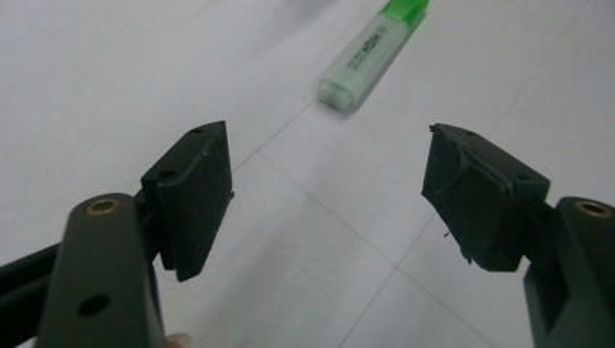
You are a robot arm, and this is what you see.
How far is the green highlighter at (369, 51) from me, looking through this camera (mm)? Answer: 191
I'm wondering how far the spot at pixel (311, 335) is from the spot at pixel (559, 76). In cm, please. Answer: 22.6
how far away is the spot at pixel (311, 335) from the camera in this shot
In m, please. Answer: 0.133
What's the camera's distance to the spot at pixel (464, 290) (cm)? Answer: 14.3
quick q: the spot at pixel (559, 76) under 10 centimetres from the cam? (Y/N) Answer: N.
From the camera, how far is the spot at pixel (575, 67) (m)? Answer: 0.212
